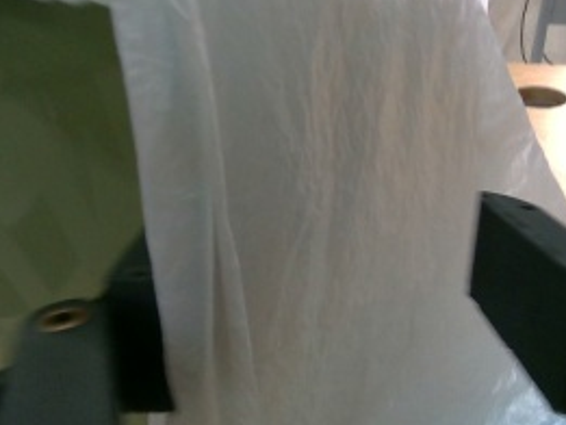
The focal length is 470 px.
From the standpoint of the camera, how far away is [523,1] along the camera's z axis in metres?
2.670

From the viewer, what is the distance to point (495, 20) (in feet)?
8.050

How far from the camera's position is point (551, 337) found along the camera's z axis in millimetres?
74

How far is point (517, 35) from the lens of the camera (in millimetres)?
2236
